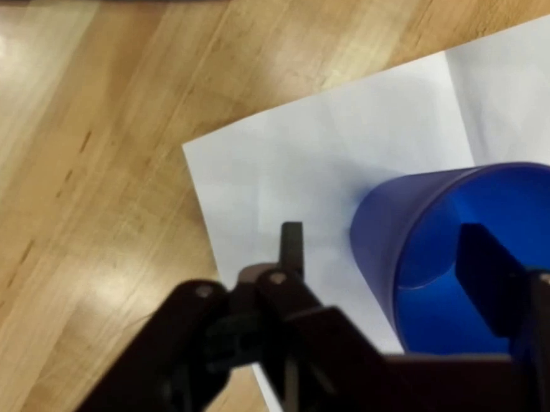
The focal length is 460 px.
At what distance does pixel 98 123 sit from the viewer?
0.740 feet

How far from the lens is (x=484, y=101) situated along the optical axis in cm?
22.8

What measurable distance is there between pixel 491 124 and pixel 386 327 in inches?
4.64

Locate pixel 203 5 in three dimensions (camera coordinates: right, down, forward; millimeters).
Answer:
(-34, -96, 221)

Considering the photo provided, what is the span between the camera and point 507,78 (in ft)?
0.746

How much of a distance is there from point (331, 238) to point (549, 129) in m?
0.128

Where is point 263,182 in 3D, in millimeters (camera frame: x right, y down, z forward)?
(-5, -12, 229)

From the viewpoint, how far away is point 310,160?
0.229 metres

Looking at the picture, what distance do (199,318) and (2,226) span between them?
0.558ft

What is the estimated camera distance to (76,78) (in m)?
0.222

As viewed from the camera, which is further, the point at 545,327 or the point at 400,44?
the point at 400,44

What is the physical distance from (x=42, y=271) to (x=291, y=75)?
15.7cm

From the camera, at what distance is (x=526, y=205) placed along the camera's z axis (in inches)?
7.10

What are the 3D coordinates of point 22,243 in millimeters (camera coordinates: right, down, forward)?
(-123, 18, 231)

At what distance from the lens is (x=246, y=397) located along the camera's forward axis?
0.248 metres

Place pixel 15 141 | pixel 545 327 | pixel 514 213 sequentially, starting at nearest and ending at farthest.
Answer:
pixel 545 327 → pixel 514 213 → pixel 15 141

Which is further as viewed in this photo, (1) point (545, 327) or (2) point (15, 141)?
(2) point (15, 141)

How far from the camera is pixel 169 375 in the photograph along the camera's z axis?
0.287ft

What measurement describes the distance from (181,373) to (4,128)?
0.185 meters

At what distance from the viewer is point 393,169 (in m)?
0.229

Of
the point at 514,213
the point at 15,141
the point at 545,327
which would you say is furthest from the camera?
the point at 15,141

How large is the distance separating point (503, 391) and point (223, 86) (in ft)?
0.604

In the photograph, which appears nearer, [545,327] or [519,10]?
[545,327]
